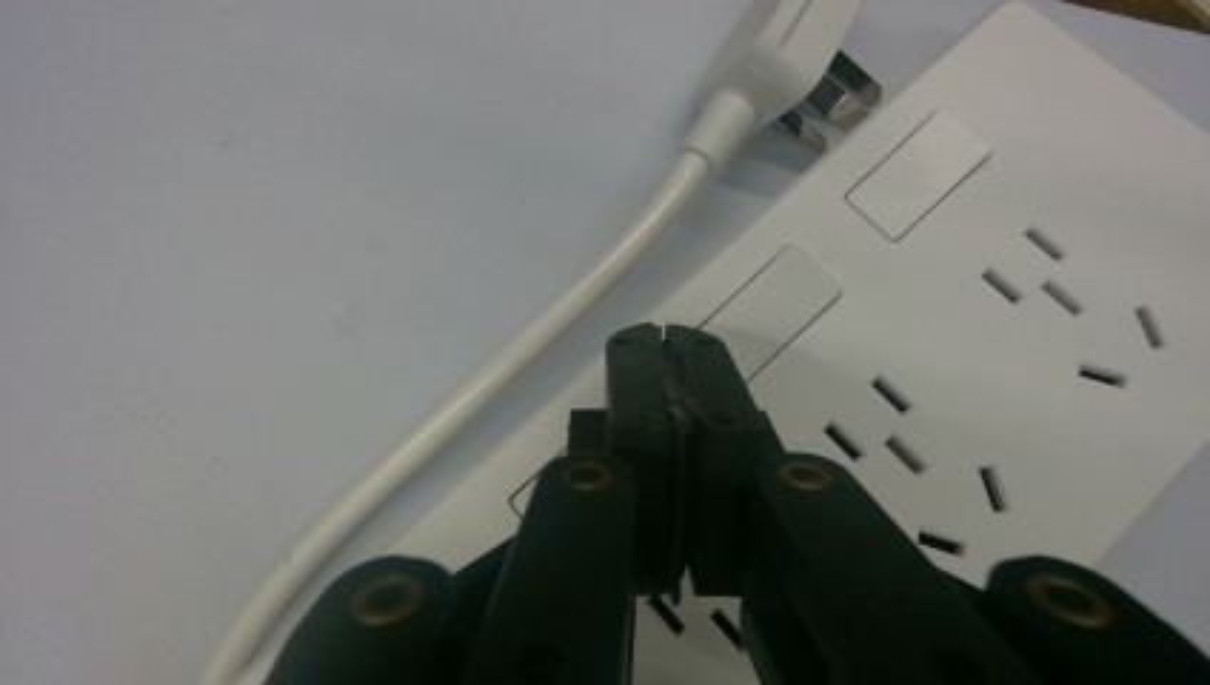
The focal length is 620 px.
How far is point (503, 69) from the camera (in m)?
0.17
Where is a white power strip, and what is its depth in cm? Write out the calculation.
Location: (954, 309)
Edge pixels: (842, 145), (1181, 463)
Apparent span = √((1181 - 842)² + (463 - 145)²) = 465 px
Actual span ≈ 8.3 cm
Depth = focal length · actual span / apparent span = 620 · 8.3 / 465 = 11.1 cm
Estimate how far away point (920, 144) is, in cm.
12.4
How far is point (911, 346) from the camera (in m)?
0.12
